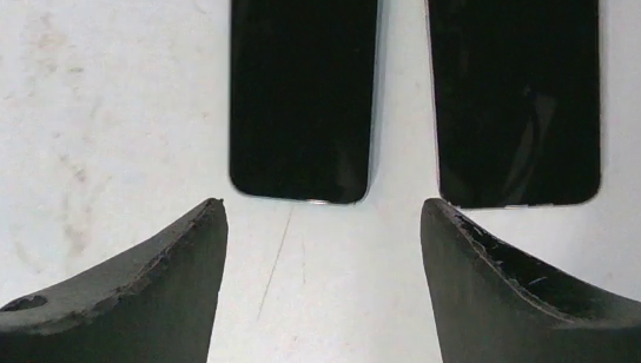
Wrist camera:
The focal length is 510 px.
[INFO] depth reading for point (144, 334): 86mm
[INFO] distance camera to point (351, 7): 225mm
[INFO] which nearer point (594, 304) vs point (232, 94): point (594, 304)
